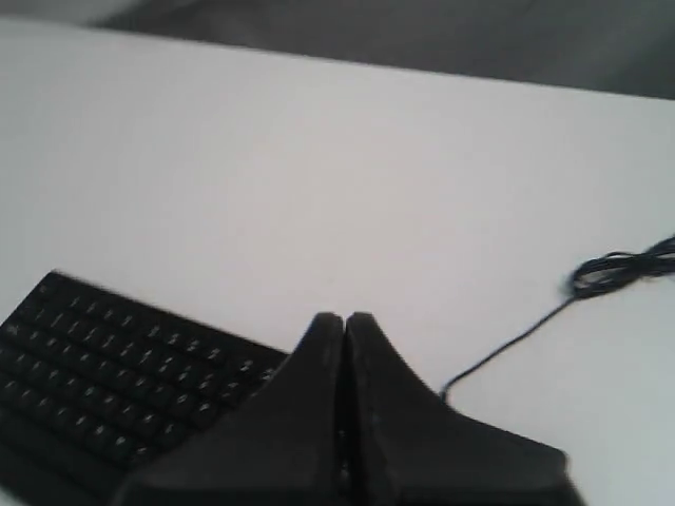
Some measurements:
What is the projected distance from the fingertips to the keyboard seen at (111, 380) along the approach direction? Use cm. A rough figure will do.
I'd say 22 centimeters.
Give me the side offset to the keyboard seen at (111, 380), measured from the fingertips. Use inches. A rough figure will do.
About 6 inches to the left.
